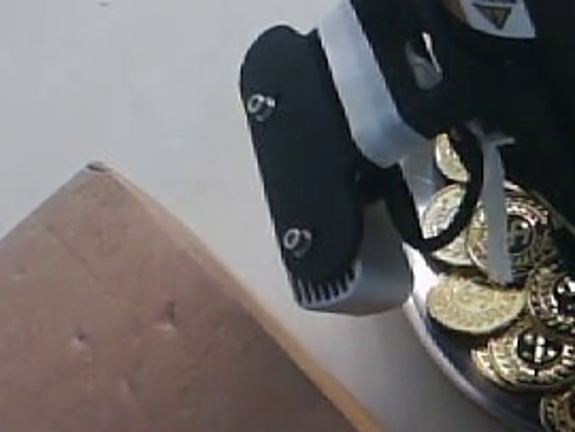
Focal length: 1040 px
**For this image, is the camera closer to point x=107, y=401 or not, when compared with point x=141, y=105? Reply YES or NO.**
YES

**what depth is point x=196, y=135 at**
about 18.3 inches

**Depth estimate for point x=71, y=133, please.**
about 19.4 inches

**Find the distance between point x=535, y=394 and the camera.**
about 13.3 inches

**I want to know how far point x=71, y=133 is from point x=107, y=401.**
about 9.3 inches

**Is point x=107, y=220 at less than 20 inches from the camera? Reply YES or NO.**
YES

